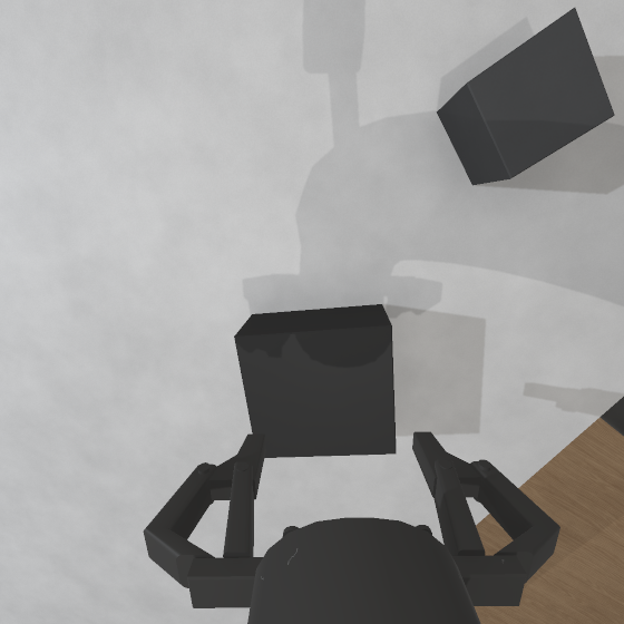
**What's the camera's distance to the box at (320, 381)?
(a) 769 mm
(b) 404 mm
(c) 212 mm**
(c) 212 mm

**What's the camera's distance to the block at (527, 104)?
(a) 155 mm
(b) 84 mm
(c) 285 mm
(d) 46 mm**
(a) 155 mm

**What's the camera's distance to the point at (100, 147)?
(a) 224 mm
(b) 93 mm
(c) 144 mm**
(a) 224 mm

